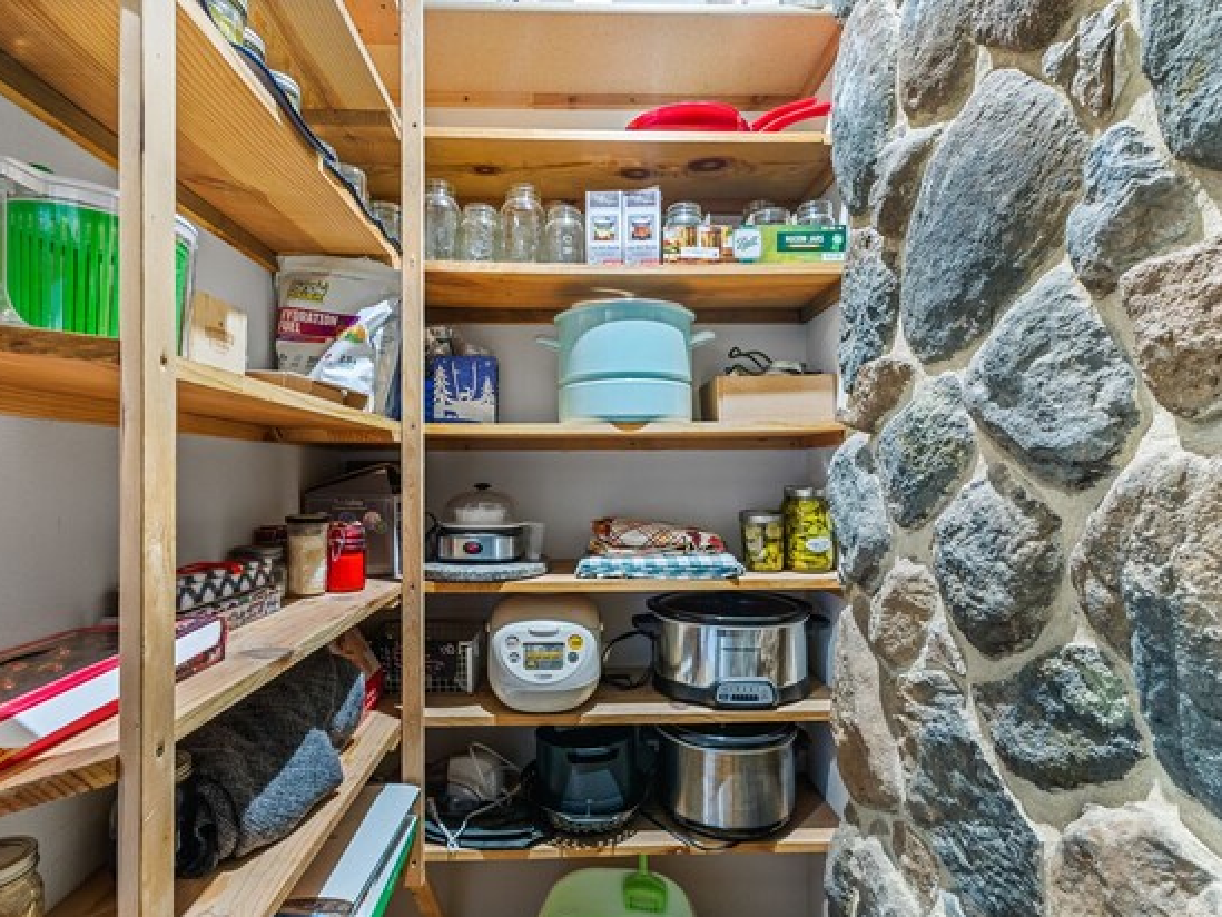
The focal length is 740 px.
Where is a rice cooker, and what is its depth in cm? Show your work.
Location: (544, 651)
Edge pixels: (526, 711), (562, 595)
Apparent size = sqrt((562 - 526)**2 + (711 - 595)**2) = 121 px
True size ~ 25.8 cm
Distance from the camera = focal length * true size / apparent size = 740 * 25.8 / 121 = 157.8 cm
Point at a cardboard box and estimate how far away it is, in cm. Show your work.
Location: (769, 399)
Edge pixels: (700, 399), (835, 399)
Apparent size = 835 - 700 = 135 px
True size ~ 30.4 cm
Distance from the camera = focal length * true size / apparent size = 740 * 30.4 / 135 = 166.6 cm
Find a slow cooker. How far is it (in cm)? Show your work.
Location: (728, 648)
Edge pixels: (635, 626), (806, 657)
Apparent size = sqrt((806 - 635)**2 + (657 - 626)**2) = 174 px
True size ~ 38.1 cm
Distance from the camera = focal length * true size / apparent size = 740 * 38.1 / 174 = 162.0 cm
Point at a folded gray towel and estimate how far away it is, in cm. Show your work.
Location: (268, 762)
Edge pixels: (176, 869), (350, 662)
Apparent size = sqrt((350 - 176)**2 + (869 - 662)**2) = 270 px
True size ~ 41.7 cm
Distance from the camera = focal length * true size / apparent size = 740 * 41.7 / 270 = 114.3 cm
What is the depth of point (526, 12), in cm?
158.9
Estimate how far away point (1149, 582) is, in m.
0.755
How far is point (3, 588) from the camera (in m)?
0.949
